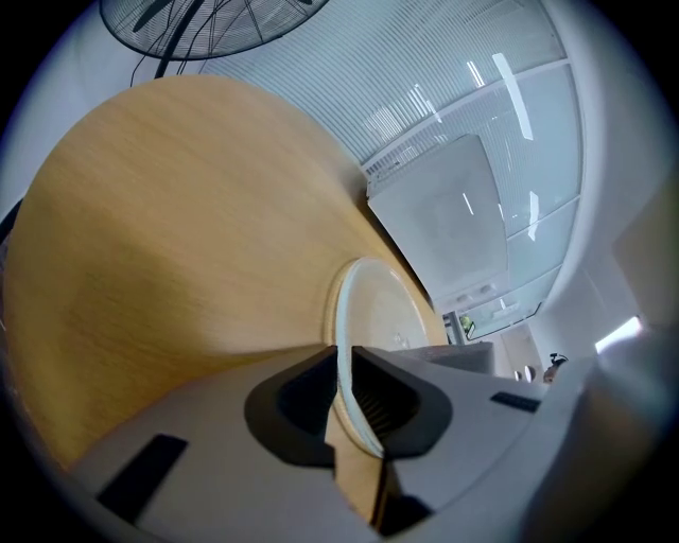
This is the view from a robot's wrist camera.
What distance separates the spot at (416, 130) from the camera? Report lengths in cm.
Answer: I'd estimate 58.4 cm.
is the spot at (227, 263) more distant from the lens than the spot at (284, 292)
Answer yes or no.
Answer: No
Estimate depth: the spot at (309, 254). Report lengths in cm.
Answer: Approximately 14.4 cm.
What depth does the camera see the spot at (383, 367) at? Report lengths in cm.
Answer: Depth: 7.5 cm.
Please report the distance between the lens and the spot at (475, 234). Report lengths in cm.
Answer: Somewhere near 28.3 cm.
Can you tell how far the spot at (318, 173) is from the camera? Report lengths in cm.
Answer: Approximately 24.0 cm.
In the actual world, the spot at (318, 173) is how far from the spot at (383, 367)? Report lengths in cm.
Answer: It's about 27.5 cm.
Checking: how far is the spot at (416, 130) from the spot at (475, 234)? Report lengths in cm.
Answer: ~67.3 cm
